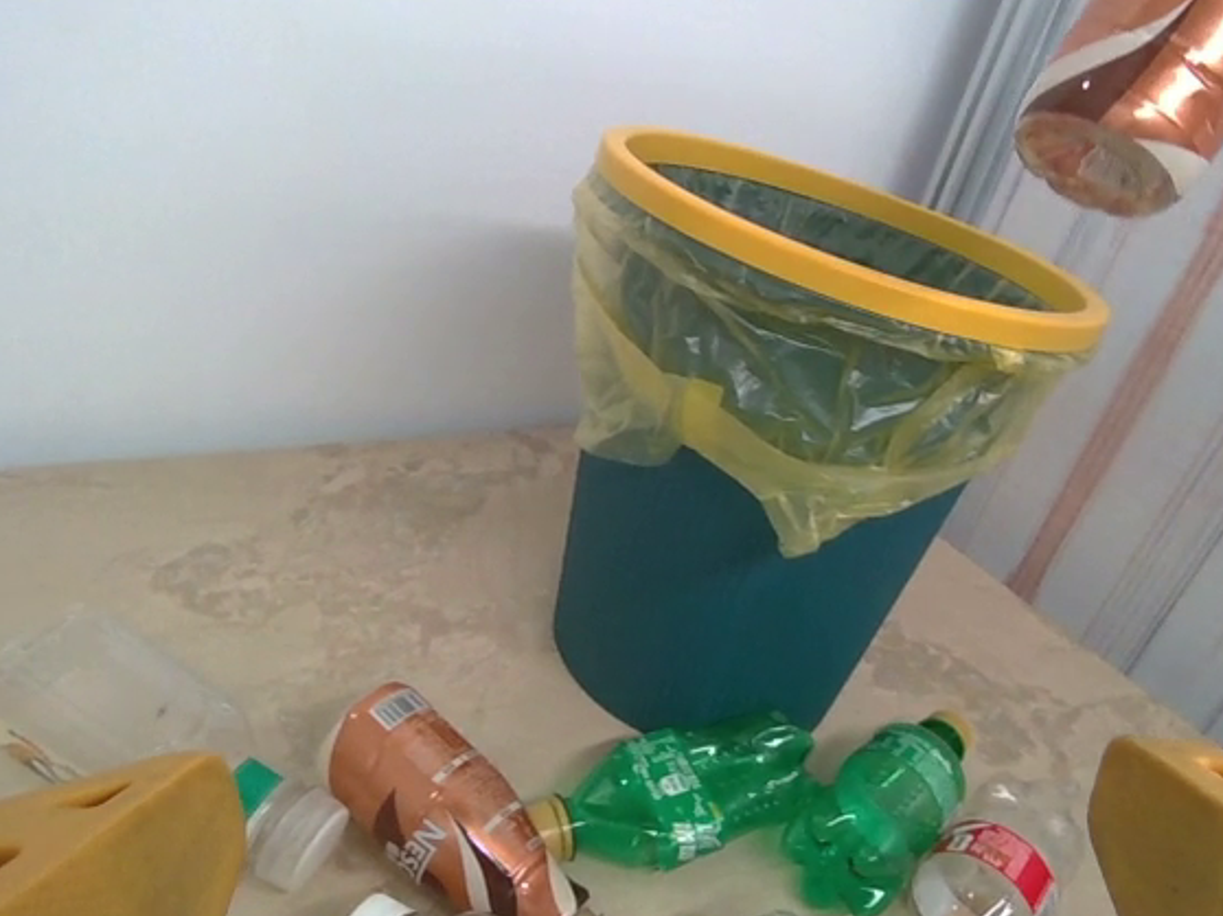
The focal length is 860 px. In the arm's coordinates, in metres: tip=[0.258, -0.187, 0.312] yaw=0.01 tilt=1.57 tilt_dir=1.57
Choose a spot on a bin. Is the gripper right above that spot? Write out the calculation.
Bin: pixel (726, 586)
Where the gripper would land: below the picture
Error right in the picture ≈ 0.081 m
Error up in the picture ≈ 0.299 m
Picture right, in the arm's axes = (cos(yaw), sin(yaw)) = (cos(0.01), sin(0.01)) = (1.000, 0.010)
Picture up, in the arm's axes = (-sin(yaw), cos(yaw)) = (-0.010, 1.000)
Move = error right × picture right + error up × picture up = 0.081 × (1.000, 0.010) + 0.299 × (-0.010, 1.000) = (0.078, 0.300) m
Target = tip + move = (0.258, -0.187) + (0.078, 0.300) = (0.336, 0.113) m
Distance to move = √(0.078² + 0.300²) = 0.310 m
Lined up (within 0.02 m)? 0.310 ≥ 0.02, so no
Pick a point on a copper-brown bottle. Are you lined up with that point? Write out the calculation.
Copper-brown bottle: pixel (430, 796)
Where the gripper would land: below the picture
Error right in the picture ≈ -0.038 m
Error up in the picture ≈ 0.199 m
Picture right, in the arm's axes = (cos(yaw), sin(yaw)) = (cos(0.01), sin(0.01)) = (1.000, 0.010)
Picture up, in the arm's axes = (-sin(yaw), cos(yaw)) = (-0.010, 1.000)
Move = error right × picture right + error up × picture up = -0.038 × (1.000, 0.010) + 0.199 × (-0.010, 1.000) = (-0.040, 0.199) m
Target = tip + move = (0.258, -0.187) + (-0.040, 0.199) = (0.218, 0.012) m
Distance to move = √((-0.040)² + 0.199²) = 0.203 m
Lined up (within 0.02 m)? 0.203 ≥ 0.02, so no
